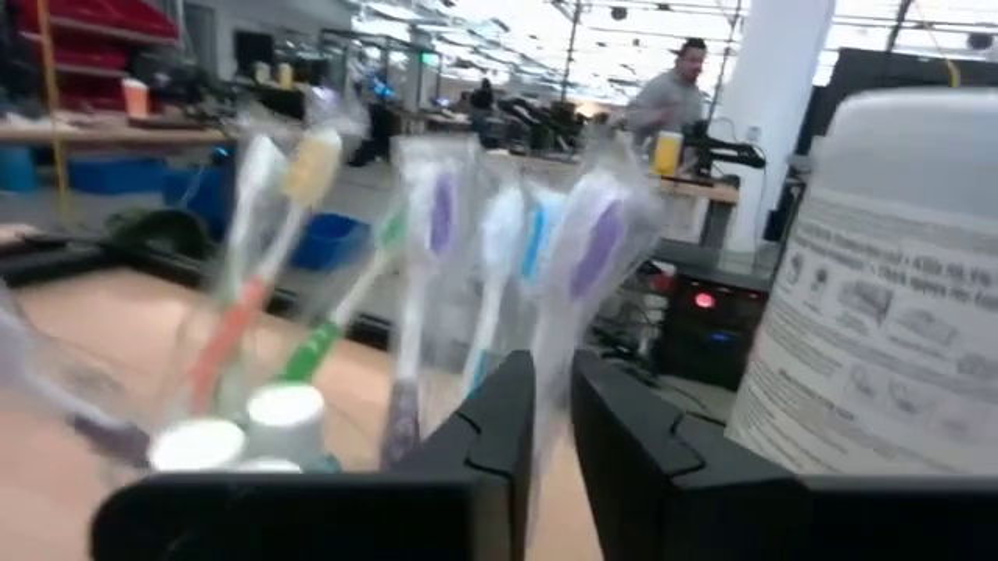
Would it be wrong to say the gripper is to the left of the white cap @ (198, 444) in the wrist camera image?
yes
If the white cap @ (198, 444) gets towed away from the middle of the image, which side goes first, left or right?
left
